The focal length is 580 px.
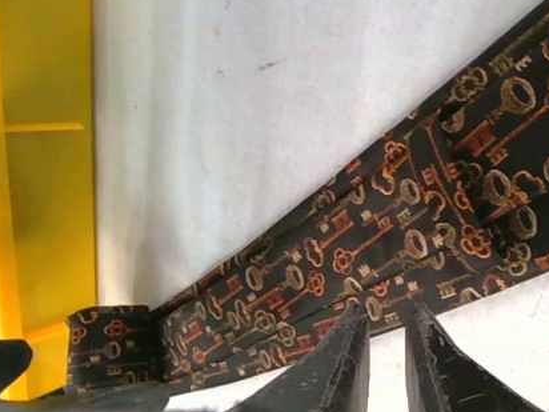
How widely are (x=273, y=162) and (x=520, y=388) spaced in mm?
133

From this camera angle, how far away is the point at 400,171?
0.185 m

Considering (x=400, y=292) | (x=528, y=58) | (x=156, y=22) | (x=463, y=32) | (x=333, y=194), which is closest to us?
(x=528, y=58)

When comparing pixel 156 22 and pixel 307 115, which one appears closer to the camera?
pixel 307 115

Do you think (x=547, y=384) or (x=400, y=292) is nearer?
(x=547, y=384)

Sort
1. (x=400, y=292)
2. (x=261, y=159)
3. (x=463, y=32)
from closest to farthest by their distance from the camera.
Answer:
(x=463, y=32) < (x=400, y=292) < (x=261, y=159)

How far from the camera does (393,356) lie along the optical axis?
0.210 meters

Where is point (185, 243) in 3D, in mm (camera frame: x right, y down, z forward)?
(-43, 20, 306)

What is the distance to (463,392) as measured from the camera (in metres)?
0.082

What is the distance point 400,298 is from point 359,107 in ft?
0.228

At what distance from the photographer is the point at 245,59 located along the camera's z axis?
0.818ft

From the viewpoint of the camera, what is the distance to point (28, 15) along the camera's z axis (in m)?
0.309

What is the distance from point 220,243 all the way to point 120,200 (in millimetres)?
92

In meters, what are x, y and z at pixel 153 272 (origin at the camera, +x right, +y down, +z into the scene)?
(-0.065, 0.038, 0.335)

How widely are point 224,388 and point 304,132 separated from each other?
148 millimetres

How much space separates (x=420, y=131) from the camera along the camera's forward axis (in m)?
0.174

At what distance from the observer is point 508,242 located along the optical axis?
0.520 ft

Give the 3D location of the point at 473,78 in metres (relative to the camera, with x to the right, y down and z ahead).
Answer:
(0.058, -0.037, 0.162)

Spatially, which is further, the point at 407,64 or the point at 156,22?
the point at 156,22

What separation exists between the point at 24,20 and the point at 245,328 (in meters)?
0.183

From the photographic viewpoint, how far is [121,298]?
14.55 inches

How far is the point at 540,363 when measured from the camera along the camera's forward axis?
164 millimetres

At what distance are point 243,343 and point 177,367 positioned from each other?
68 mm
